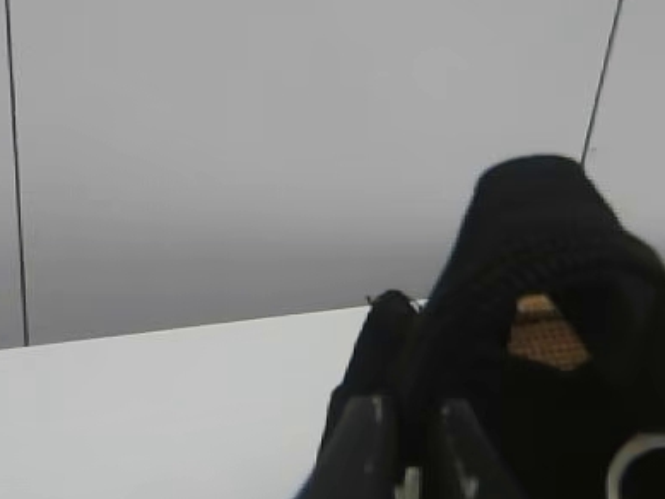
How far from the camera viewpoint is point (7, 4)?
18.22 inches

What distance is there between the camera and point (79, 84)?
0.489 metres

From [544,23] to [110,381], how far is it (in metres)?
0.351

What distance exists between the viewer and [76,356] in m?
0.485

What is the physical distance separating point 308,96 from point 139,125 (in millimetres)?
104

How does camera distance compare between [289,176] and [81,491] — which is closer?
[81,491]

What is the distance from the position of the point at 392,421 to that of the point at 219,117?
1.418 feet

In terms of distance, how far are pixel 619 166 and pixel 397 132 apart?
0.181 meters

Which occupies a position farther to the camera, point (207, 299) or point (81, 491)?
point (207, 299)

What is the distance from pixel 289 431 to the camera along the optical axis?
44.1 cm

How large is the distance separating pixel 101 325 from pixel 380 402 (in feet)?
1.544

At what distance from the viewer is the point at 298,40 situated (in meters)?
0.510

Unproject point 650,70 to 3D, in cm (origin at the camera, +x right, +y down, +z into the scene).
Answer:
(22.6, -12.7, 58.2)

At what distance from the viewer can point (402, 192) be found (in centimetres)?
57.8

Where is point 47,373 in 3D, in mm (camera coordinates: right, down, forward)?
(-153, 67, 469)

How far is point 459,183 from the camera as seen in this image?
0.587m

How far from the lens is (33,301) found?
540 mm

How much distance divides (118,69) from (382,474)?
17.15 inches

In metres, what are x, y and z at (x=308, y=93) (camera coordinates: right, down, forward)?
(-0.015, -0.098, 0.528)

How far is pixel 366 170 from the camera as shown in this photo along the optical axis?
56.3cm

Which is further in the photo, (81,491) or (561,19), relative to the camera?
(561,19)
